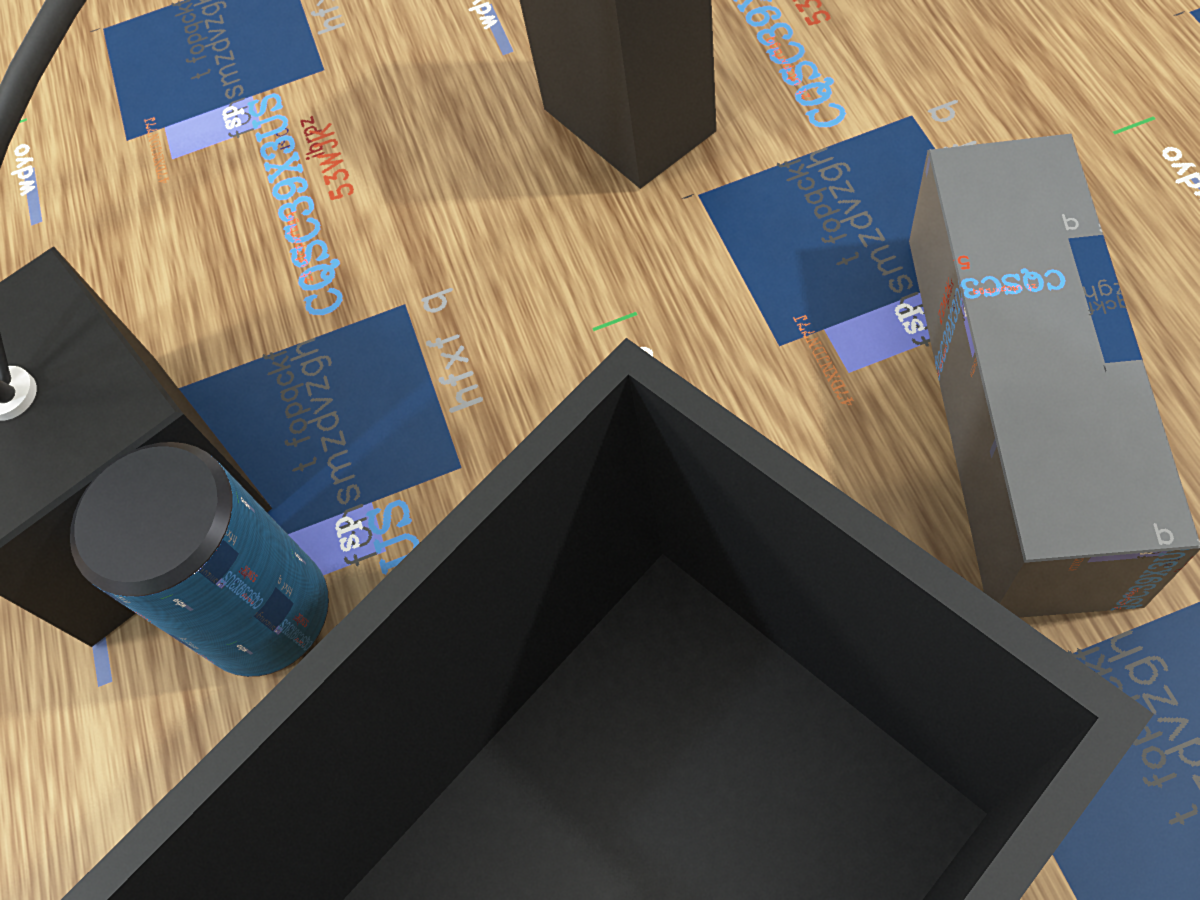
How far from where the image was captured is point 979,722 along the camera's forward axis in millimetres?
385

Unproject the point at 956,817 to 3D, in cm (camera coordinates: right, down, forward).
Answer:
(14.8, 15.2, 46.1)

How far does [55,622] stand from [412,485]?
17.6 centimetres

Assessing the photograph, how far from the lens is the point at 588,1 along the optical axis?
0.54m

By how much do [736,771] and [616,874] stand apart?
2.62 inches

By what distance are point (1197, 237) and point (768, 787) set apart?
0.36m

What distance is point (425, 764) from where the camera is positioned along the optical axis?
1.491 ft

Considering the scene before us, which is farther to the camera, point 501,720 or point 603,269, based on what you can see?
point 603,269

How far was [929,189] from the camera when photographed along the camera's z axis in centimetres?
53.7

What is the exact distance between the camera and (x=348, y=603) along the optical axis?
54.0cm

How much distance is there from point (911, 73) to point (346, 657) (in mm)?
490

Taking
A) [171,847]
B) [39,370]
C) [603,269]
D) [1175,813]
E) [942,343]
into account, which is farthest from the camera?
[603,269]

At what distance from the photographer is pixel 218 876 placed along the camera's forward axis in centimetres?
37.0

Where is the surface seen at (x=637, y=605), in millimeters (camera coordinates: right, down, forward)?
(17, 73, 519)

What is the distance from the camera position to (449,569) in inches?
14.39

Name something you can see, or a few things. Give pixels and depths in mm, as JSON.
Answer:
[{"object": "box", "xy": [1044, 384], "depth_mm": 468}]

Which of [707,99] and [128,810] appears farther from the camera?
[707,99]

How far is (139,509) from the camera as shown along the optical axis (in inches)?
17.18
